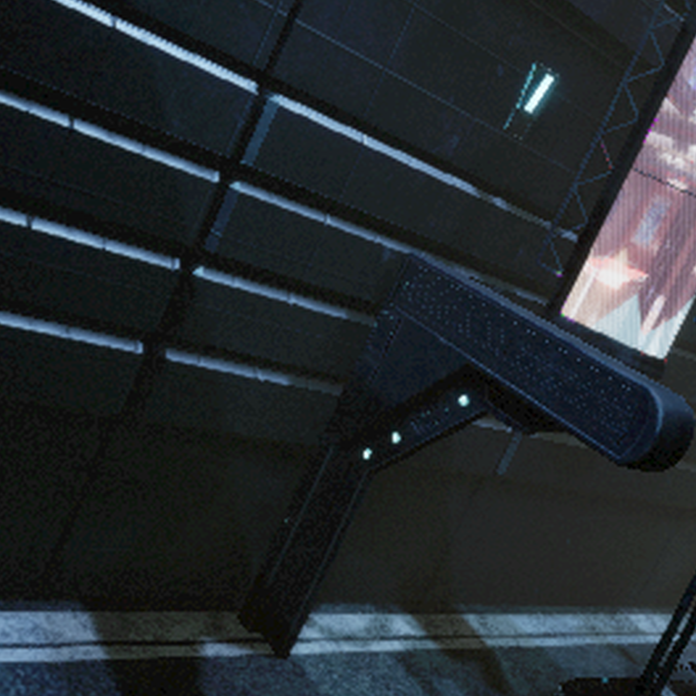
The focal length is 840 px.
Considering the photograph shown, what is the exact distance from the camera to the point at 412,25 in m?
8.72

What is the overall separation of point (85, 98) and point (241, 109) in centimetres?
152

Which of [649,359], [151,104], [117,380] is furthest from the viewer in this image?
[649,359]

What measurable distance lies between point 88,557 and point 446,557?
572 centimetres

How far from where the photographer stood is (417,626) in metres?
12.8

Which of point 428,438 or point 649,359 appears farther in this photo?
point 649,359

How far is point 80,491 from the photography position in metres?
9.22

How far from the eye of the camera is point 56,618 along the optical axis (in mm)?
9273

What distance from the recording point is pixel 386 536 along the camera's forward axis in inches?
480

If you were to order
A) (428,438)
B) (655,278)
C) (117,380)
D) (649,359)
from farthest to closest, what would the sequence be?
(655,278)
(649,359)
(428,438)
(117,380)

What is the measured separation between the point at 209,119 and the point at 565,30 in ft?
16.0

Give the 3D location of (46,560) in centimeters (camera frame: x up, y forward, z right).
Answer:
(-216, 918, -320)

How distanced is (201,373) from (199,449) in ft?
3.71

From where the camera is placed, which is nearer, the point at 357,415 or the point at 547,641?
the point at 357,415

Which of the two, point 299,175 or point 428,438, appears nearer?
point 299,175

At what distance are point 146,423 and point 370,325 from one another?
9.12ft

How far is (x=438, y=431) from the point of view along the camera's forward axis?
30.4 ft

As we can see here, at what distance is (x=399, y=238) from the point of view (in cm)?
995

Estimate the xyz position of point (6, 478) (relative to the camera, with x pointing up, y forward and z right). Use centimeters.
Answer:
(-123, 847, -339)

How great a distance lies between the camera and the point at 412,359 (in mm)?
9422

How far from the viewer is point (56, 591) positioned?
31.0 feet

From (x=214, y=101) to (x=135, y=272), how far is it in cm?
181

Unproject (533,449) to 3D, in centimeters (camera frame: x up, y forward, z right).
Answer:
(-138, 1290, 269)
